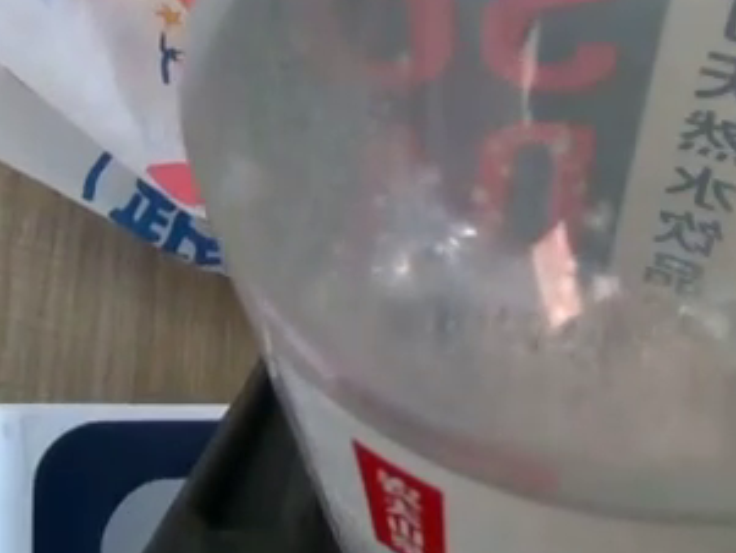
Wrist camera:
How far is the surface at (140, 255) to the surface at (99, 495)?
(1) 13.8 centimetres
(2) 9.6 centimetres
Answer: (2) 9.6 centimetres
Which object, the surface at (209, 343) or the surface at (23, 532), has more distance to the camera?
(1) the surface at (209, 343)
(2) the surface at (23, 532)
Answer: (1) the surface at (209, 343)
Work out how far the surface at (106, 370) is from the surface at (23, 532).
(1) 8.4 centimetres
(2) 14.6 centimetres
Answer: (1) 8.4 centimetres
